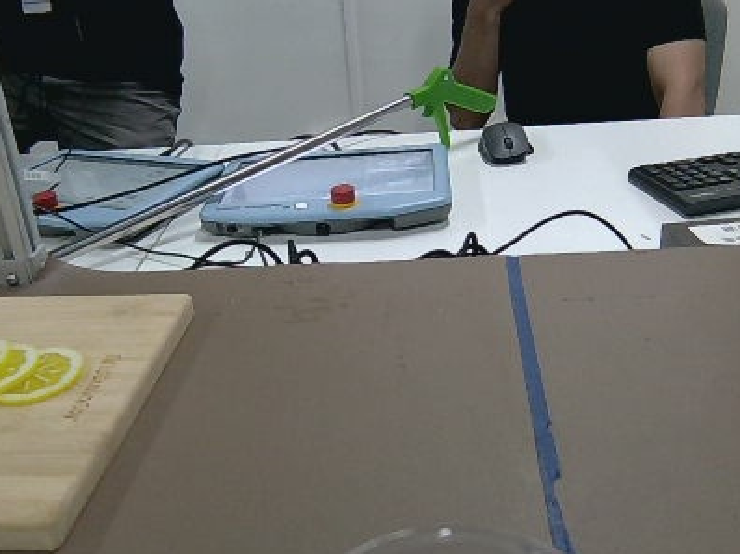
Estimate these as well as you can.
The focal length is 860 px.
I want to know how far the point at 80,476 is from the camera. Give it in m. 0.436 m
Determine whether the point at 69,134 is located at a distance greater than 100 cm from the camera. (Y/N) Y
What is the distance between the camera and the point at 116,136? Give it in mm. 1633 mm
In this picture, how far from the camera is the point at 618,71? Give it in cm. 153.5 cm
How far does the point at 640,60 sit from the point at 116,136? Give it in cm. 97.1 cm
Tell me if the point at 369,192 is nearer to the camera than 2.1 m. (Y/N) Y
